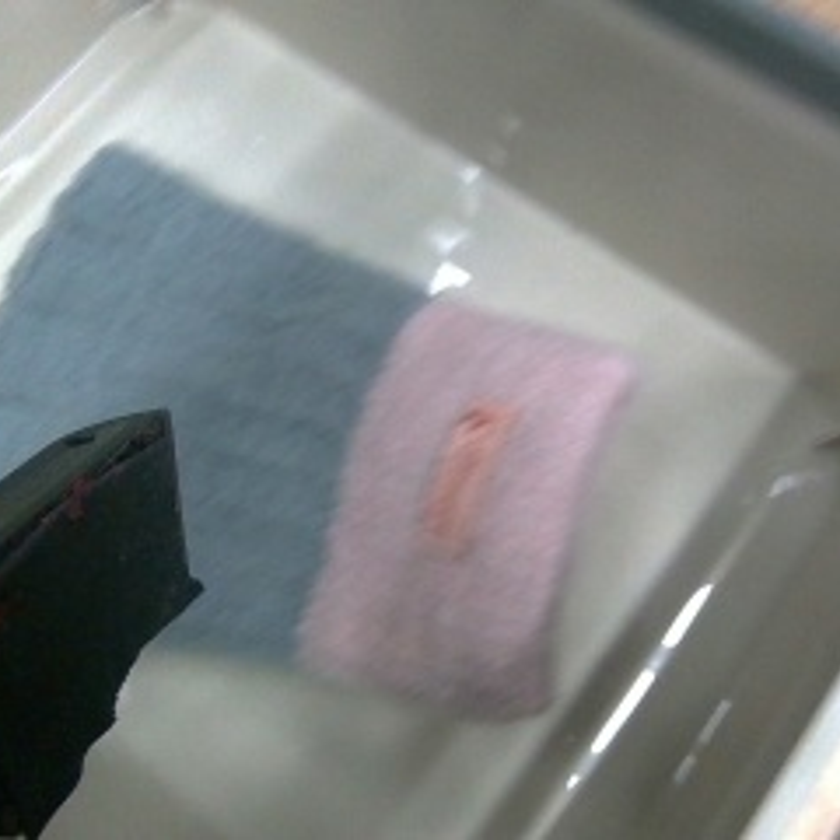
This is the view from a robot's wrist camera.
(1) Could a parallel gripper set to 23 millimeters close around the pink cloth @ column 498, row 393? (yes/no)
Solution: no
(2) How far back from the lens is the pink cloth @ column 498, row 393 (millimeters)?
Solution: It's roughly 186 millimeters from the lens.
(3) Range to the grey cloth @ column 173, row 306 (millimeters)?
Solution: The depth is 184 millimeters.
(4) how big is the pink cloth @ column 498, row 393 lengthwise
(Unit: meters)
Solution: Approximately 0.094 meters.
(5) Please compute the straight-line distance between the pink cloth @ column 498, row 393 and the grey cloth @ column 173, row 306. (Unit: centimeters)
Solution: My estimate is 8.2 centimeters.
